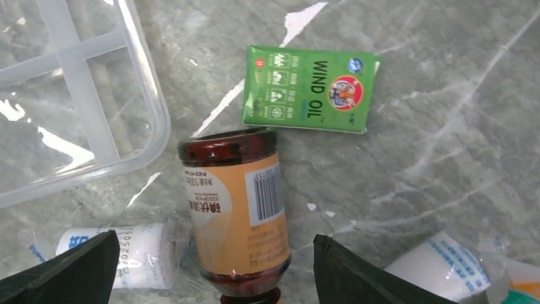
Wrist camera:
[request] hand lined up w/ the green box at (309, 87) to within 40 millimeters? Yes or no?
[reply] no
[request] Left/right offset of the divided tray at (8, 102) with respect to the end effector, in mm? Answer in a sentence.
[reply] Compared with the fingertips, the divided tray sits off to the side by 109 millimeters to the left.
[request] How far are you from the brown bottle? Measure from the fingertips. [mm] Reply in plain English.
[reply] Straight-line range from the fingertips to the brown bottle: 15 millimeters.
[request] Would the green box remain out ahead of the end effector after it moves 27 millimeters forward? Yes or no?
[reply] yes
